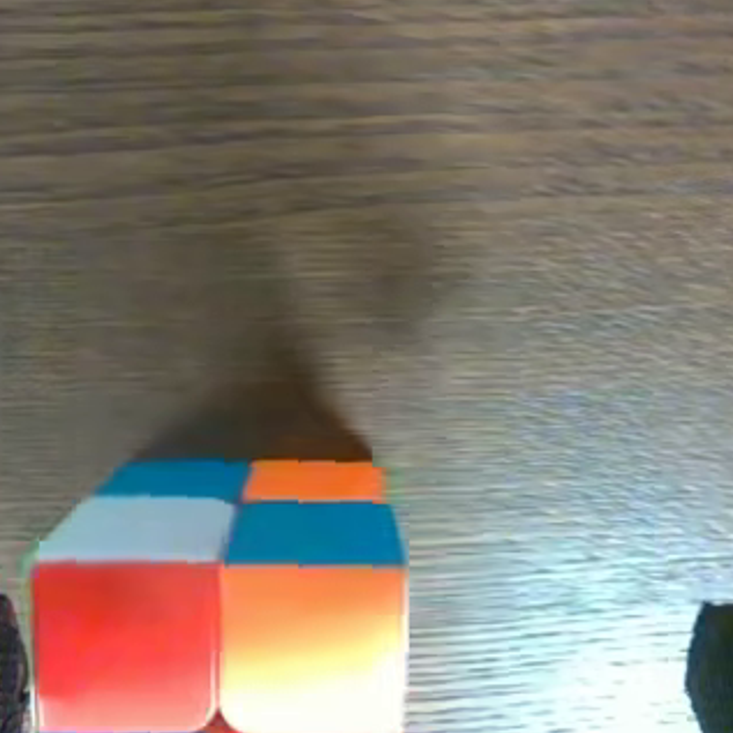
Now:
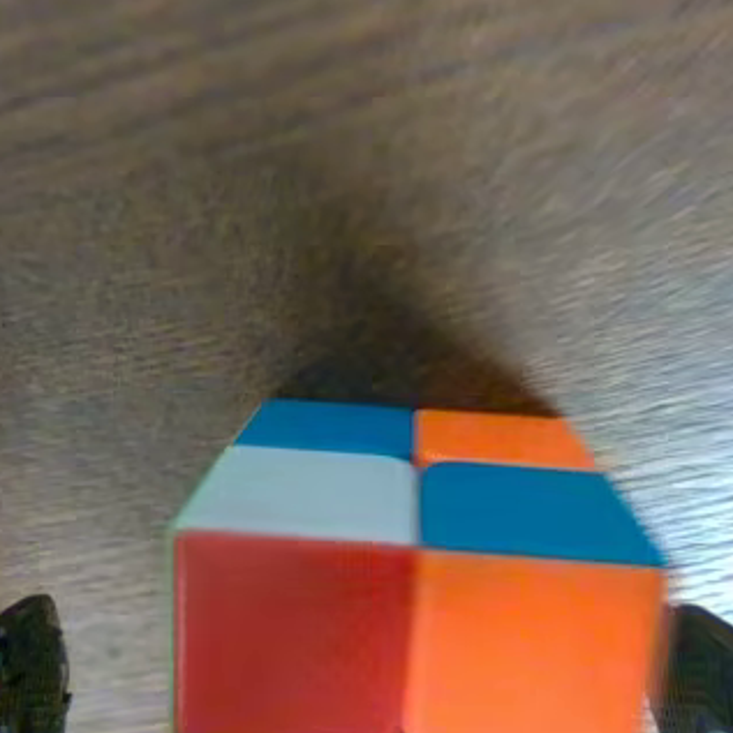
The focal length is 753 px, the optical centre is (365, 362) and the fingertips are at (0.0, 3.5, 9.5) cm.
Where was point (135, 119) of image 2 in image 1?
[111, 185]
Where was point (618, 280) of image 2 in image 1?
[454, 355]
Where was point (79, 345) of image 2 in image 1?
[23, 360]
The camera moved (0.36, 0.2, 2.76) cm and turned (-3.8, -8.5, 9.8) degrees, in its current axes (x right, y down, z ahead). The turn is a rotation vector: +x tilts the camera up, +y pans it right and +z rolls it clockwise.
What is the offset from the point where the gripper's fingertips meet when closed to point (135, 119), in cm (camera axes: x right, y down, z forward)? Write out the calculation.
Same point in image 1: (111, 185)
Lens distortion: small
Without the rotation = (111, 185) rotated by (3.8, 8.5, -9.8) degrees = (197, 176)
Shift in x = 197 - 135 = 62 px
Pixels from centre = 197 - 365 = -168 px
Depth = (focal length * move right - pixels from centre * move ahead) / shift = (753 * 0.36 - (-168) * 2.76) / 62 = (271.08 - (-463.68)) / 62 = 734.76 / 62 = 11.9 cm
Right of the camera = (x - centre x) * depth / focal length = (135 - 365) * 11.9 / 753 = -3.6 cm
Down from the camera = (y - centre y) * depth / focal length = (119 - 362) * 11.9 / 753 = -3.8 cm
From the fingertips = (right, down, depth) - fingertips = (-3.6, -3.8, 11.9) - (0.0, 3.5, 9.5) = (-3.6, -7.3, 2.4) cm
Between the fingers? no
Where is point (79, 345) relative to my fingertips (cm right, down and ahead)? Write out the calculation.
Same point in image 1: (23, 360)
Lens distortion: small
Without the rotation = (23, 360) rotated by (3.8, 8.5, -9.8) degrees = (150, 358)
Shift in x = 150 - 79 = 71 px
Pixels from centre = 150 - 365 = -215 px
Depth = (focal length * move right - pixels from centre * move ahead) / shift = (753 * 0.36 - (-215) * 2.76) / 71 = (271.08 - (-593.4)) / 71 = 864.48 / 71 = 12.2 cm
Right of the camera = (x - centre x) * depth / focal length = (79 - 365) * 12.2 / 753 = -4.6 cm
Down from the camera = (y - centre y) * depth / focal length = (345 - 362) * 12.2 / 753 = -0.3 cm
From the fingertips = (right, down, depth) - fingertips = (-4.6, -0.3, 12.2) - (0.0, 3.5, 9.5) = (-4.6, -3.8, 2.7) cm
Between the fingers? no
